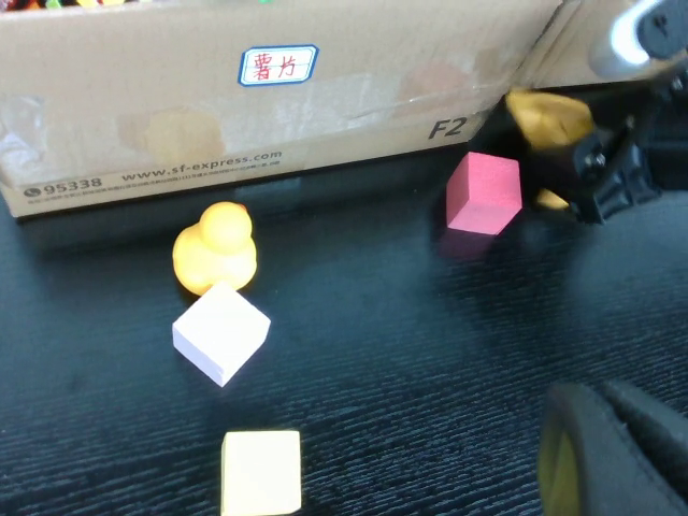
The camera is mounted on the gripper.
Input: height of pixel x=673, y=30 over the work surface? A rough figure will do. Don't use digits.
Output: one hundred seventy-seven millimetres
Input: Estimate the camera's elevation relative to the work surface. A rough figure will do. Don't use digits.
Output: three hundred fifty-eight millimetres
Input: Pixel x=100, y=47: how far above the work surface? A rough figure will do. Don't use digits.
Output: one hundred forty-three millimetres
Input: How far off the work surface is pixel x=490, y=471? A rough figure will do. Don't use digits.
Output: zero millimetres
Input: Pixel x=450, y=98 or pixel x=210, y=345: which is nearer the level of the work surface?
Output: pixel x=210, y=345
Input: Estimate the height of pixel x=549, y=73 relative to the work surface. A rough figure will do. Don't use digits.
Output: twenty-three millimetres
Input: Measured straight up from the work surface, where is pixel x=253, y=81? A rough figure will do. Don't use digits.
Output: one hundred nine millimetres
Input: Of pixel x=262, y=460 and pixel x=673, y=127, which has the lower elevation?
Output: pixel x=262, y=460
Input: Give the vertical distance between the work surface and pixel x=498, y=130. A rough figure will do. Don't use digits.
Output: zero millimetres
